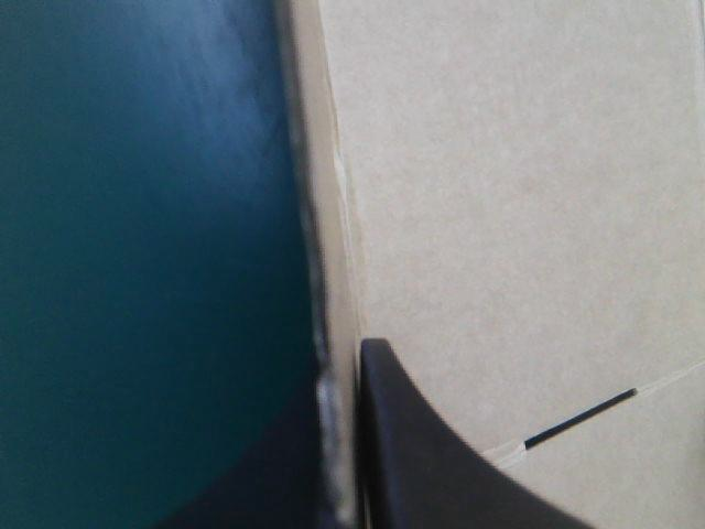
Input: Tell me how far into the scene the spot at pixel <422, 416> sits, measured from the camera.
Options: 3.3 inches | 7.2 inches | 15.5 inches | 33.5 inches
Output: 3.3 inches
Input: Measure how far the spot at pixel <251, 465> and the spot at pixel <478, 486> are from each other.
Options: 2.4 inches | 0.5 inches | 1.1 inches
Output: 1.1 inches
Input: Compute the depth difference, the spot at pixel <399, 374> minus the spot at pixel <251, 465>.
Options: 2.0 inches | 1.0 inches | 0.5 inches
Output: 1.0 inches
Input: Estimate how far from the lens the spot at pixel <273, 432> is.
Options: 11.8 inches | 6.2 inches | 3.2 inches | 22.8 inches
Output: 3.2 inches
Input: Quick check: how far is the spot at pixel <399, 374> from the spot at pixel <320, 429>, in inches?
Output: 0.9 inches
Input: How much distance lies between the spot at pixel <393, 500> and the spot at pixel <273, 432>, point to point?
Options: 1.5 inches | 1.0 inches
Output: 1.0 inches
